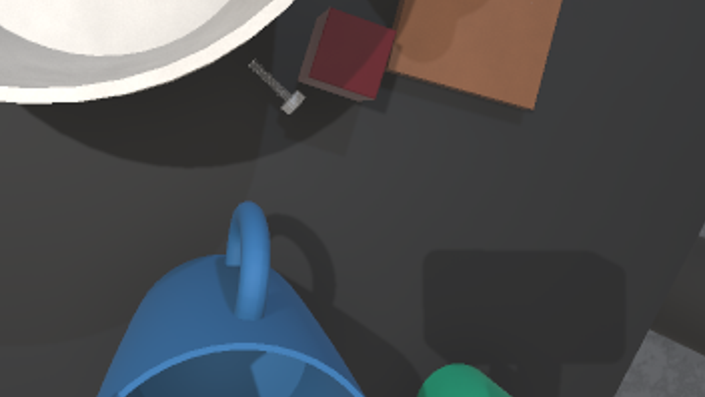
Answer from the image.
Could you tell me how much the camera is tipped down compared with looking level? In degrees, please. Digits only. 74
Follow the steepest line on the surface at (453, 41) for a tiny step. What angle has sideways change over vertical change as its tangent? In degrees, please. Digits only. 90
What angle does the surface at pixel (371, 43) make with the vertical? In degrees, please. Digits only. 90
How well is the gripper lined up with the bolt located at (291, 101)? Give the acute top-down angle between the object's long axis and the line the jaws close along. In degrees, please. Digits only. 43
